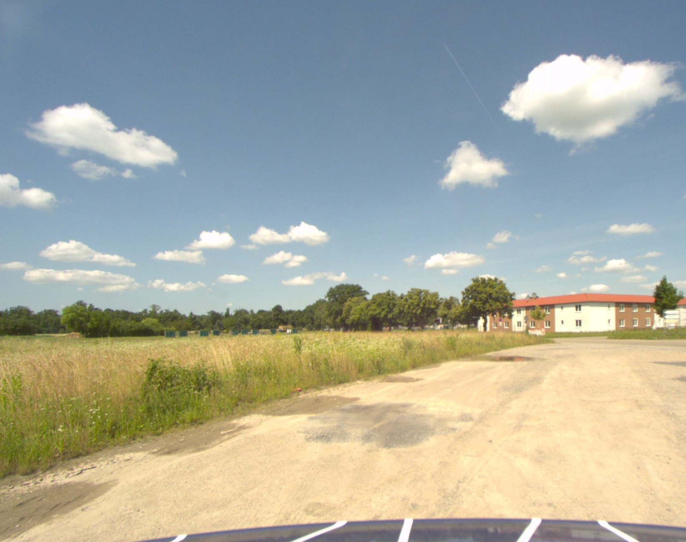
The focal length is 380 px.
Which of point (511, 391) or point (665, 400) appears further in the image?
point (511, 391)

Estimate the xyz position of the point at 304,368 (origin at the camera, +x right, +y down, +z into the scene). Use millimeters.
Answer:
(-989, 2737, 10605)

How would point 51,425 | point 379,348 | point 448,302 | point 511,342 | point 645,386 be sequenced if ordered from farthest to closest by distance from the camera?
point 448,302
point 511,342
point 379,348
point 645,386
point 51,425

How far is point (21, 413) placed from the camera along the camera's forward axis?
6.51 m

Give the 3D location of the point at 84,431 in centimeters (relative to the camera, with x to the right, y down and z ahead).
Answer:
(-366, 235, 592)

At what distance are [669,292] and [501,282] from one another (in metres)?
24.6

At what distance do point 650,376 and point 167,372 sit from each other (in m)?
12.9

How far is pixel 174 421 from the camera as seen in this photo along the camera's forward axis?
6.89 meters

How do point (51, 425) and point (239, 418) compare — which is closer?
point (51, 425)

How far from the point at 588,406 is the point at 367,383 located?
602 cm

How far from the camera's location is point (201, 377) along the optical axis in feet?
28.1

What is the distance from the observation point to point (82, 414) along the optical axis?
21.6 feet

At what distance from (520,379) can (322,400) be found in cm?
607

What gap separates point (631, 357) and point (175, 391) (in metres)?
18.1

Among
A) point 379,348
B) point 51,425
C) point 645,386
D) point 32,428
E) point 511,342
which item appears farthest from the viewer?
point 511,342

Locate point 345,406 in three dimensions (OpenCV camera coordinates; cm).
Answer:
(8, 301, 823)

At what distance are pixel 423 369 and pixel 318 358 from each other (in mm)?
4447

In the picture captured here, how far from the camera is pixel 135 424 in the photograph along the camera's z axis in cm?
649

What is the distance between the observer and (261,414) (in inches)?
303

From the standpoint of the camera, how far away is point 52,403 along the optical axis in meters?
6.88

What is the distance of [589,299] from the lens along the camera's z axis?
59394 mm

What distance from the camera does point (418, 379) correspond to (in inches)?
459

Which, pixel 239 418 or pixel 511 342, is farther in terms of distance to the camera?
pixel 511 342
